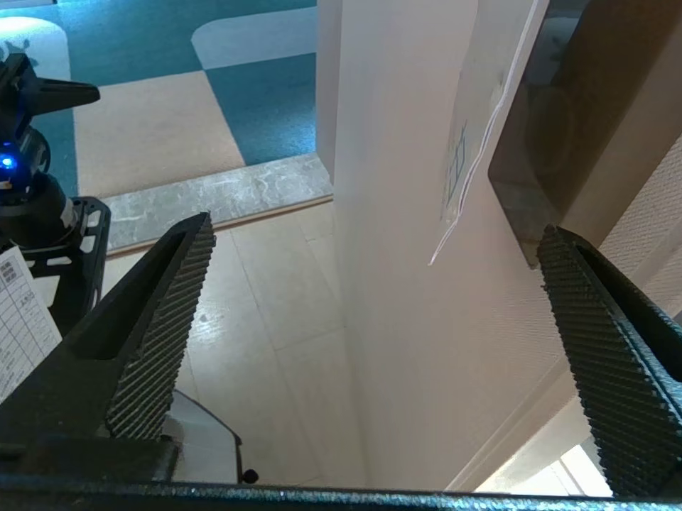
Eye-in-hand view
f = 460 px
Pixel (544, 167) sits 0.2 meters from the camera.
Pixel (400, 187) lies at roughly 0.5 meters from the camera.
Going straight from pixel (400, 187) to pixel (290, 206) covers 0.9 meters.
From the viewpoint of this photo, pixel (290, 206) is 1.4 meters away.
